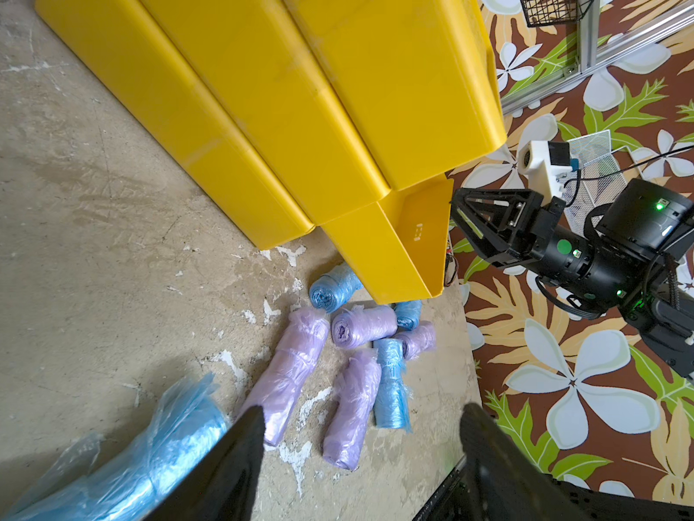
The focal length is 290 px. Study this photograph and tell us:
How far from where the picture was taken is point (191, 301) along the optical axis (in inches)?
9.14

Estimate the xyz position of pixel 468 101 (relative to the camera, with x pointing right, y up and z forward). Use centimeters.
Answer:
(6.2, 7.5, 14.2)

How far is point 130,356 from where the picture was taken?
19.8 cm

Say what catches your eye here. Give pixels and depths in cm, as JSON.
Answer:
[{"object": "lone blue roll", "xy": [135, 465], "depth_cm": 16.2}]

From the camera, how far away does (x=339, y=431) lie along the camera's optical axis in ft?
0.938

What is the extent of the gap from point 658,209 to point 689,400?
0.511m

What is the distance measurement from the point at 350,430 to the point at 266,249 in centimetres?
18.1

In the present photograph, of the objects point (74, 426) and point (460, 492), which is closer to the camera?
point (74, 426)

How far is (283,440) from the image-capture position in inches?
10.42

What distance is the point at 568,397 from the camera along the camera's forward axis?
24.22 inches

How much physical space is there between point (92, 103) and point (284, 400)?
241mm

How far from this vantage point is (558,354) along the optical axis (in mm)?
636

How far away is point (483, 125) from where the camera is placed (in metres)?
0.146

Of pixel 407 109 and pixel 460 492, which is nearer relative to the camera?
pixel 407 109

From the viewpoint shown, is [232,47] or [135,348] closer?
[232,47]

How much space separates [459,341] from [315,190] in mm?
561

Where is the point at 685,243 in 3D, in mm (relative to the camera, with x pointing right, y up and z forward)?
(319, 15, 251)

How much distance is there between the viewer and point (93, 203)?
0.200 metres
